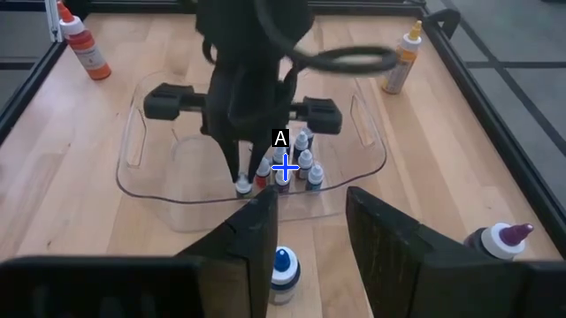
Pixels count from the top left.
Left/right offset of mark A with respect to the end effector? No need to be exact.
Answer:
Left by 1 cm.
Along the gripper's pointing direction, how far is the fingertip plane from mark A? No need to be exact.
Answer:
~22 cm.
